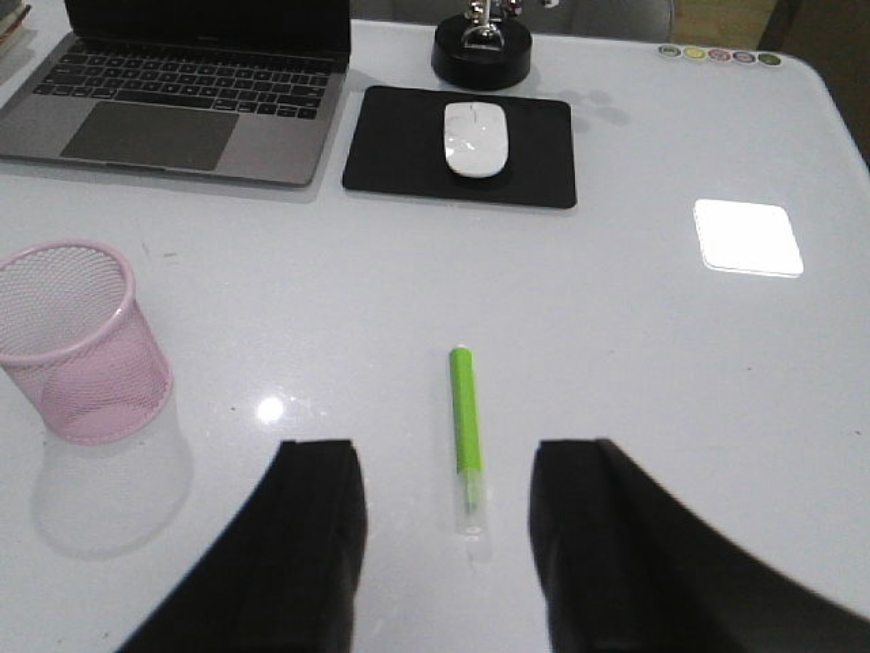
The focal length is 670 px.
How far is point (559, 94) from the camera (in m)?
0.696
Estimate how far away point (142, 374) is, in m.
0.408
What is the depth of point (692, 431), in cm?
44.8
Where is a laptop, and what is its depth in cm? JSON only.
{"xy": [222, 89], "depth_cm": 66.0}
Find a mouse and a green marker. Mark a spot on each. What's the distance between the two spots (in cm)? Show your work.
Mouse: pixel (476, 125), depth ~ 61.6 cm
Green marker: pixel (469, 463), depth ~ 41.2 cm
Gap in the image plane ~ 26.4 cm
Depth gap = 61.6 - 41.2 = 20.4 cm
Straight-line distance = sqrt(gap in the image plane**2 + depth gap**2) = sqrt(26.4**2 + 20.4**2) = 33.4 cm
